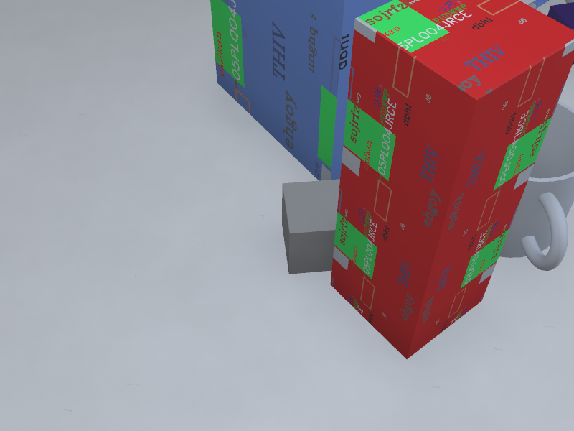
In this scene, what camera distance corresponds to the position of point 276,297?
0.479 m

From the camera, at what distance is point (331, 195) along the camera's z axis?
1.573 ft

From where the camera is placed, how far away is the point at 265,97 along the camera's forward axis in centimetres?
56.1

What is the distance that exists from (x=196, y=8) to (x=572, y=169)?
0.397 metres

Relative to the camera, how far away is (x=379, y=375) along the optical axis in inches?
17.36

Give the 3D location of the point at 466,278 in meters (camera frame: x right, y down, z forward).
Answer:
(0.108, 0.038, 0.424)

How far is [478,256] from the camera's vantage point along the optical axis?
1.354 ft

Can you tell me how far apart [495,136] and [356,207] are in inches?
4.13

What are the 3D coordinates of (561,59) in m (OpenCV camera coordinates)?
(0.124, -0.070, 0.318)

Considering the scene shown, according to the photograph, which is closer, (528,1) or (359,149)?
(359,149)

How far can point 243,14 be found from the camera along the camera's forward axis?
20.83 inches

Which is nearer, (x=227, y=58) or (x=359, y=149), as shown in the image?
(x=359, y=149)

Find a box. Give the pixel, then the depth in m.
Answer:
(439, 154), 0.324 m

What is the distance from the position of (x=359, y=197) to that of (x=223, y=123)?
8.90 inches

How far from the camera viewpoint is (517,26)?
1.051 ft

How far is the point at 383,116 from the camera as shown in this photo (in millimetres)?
343

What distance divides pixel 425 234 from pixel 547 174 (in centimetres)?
21.4
